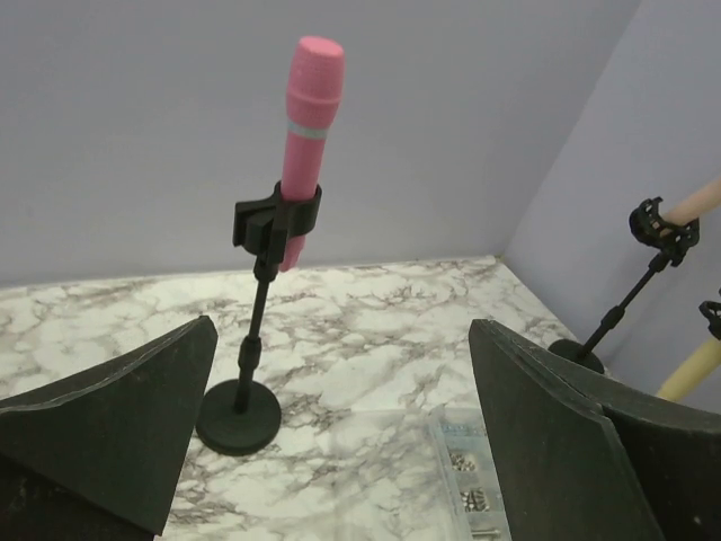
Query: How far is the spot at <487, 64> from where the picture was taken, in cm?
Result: It's about 76.6 cm away.
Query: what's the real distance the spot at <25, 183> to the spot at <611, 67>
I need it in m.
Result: Straight line: 1.035 m.
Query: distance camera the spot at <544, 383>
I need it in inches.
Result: About 3.6 in from the camera.
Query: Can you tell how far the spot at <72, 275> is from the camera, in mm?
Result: 689 mm, roughly.
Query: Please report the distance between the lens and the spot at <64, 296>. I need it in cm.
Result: Roughly 65.9 cm from the viewpoint.
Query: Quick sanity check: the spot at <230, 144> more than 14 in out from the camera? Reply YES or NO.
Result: YES.
